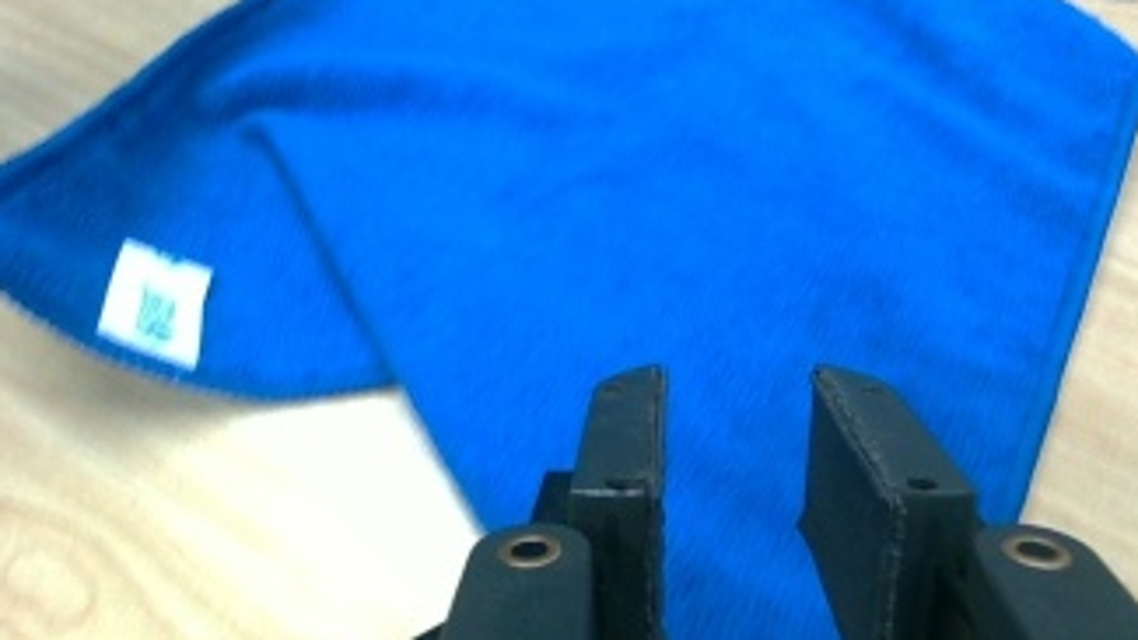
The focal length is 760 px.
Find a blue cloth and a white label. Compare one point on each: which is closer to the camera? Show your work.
Blue cloth: at (526, 180), depth ≈ 22.7 cm
White label: at (159, 285), depth ≈ 19.5 cm
Depths: 19.5 < 22.7
Answer: white label
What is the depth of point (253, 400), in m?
0.185
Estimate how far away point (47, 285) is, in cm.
17.1
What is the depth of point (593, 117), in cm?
24.6
